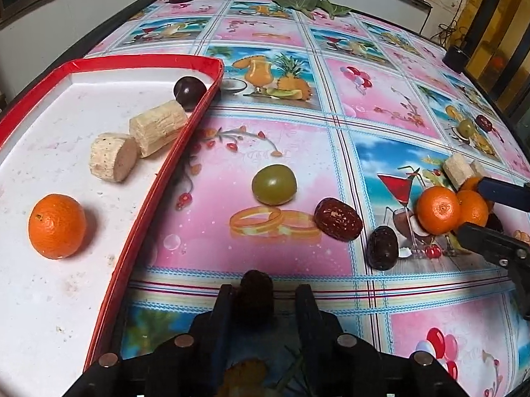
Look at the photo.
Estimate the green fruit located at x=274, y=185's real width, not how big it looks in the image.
I'd say 2.7cm.
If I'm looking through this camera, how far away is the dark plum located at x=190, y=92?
Roughly 17.3cm.
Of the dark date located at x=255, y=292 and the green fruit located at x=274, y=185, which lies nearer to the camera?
The nearer one is the dark date.
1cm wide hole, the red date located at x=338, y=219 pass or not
no
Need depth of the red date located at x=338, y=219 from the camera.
Looks like 14.1cm.
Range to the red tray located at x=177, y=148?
13.5cm from the camera.
